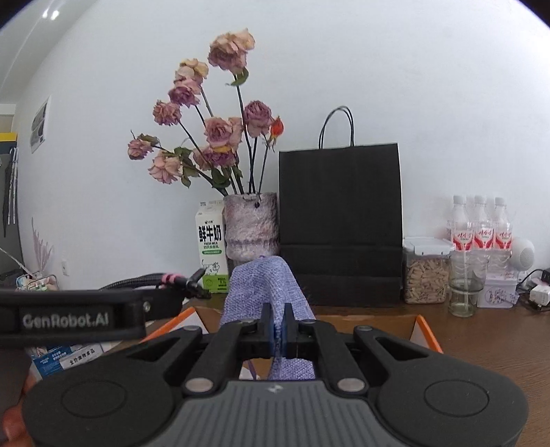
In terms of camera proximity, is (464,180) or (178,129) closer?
(464,180)

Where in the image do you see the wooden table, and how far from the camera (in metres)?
(484, 330), 0.306 metres

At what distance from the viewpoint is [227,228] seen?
0.587 m

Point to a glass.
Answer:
[465,289]

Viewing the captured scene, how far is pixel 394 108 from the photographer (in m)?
0.530

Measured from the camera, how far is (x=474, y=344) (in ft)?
0.917

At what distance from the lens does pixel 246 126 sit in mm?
481

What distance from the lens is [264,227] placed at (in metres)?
0.566

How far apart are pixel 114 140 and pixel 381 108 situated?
3.097ft

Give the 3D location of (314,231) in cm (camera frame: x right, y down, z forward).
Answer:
(8.0, 1.6, 52.5)

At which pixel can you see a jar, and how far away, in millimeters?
(425, 271), 451 millimeters

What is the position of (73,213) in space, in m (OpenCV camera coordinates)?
(-1.024, -0.077, 1.019)

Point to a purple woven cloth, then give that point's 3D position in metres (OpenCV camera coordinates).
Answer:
[265, 289], at (-0.006, 0.043, 0.167)

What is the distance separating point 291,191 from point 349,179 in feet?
0.401

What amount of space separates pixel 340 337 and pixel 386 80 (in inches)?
25.50

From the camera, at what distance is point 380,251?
1.555 ft

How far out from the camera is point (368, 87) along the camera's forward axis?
1.787 feet

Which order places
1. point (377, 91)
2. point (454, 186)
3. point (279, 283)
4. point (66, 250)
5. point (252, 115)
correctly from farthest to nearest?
point (66, 250), point (377, 91), point (454, 186), point (252, 115), point (279, 283)

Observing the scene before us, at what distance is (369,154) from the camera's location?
1.545ft

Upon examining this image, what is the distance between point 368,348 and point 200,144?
74.0 centimetres

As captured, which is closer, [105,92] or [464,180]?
[464,180]
